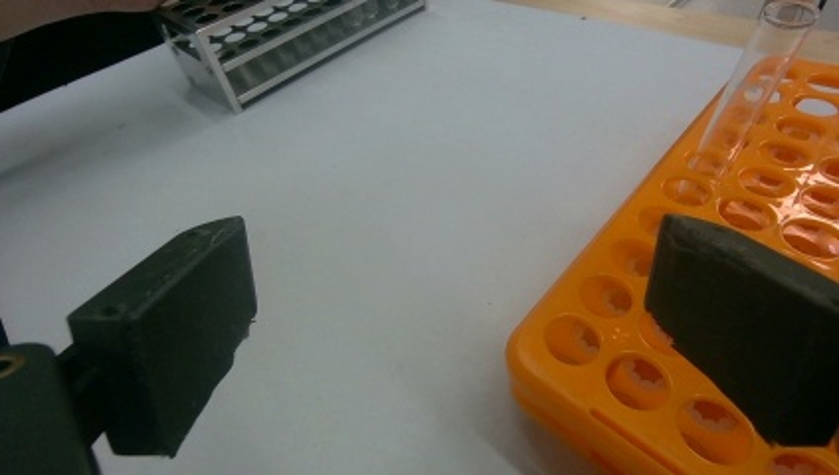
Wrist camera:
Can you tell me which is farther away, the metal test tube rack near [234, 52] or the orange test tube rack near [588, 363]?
The metal test tube rack
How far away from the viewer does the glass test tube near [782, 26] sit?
5.4in
